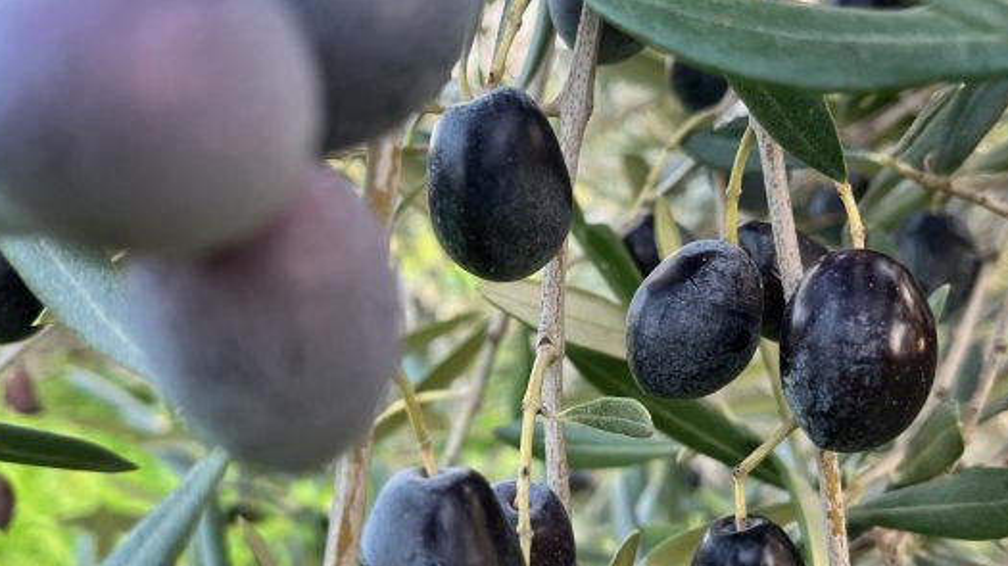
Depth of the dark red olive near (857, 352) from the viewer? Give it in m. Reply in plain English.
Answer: The range from the camera to the dark red olive near (857, 352) is 0.239 m.
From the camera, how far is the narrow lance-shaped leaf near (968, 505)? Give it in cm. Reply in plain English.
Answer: Seen from the camera, the narrow lance-shaped leaf near (968, 505) lies at a depth of 30.0 cm.
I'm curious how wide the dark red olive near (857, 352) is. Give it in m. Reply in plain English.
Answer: Width-wise, the dark red olive near (857, 352) comes in at 0.017 m.
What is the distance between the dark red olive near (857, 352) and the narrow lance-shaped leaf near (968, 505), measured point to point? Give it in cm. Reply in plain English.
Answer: The narrow lance-shaped leaf near (968, 505) lies at a distance from the dark red olive near (857, 352) of about 6.9 cm.
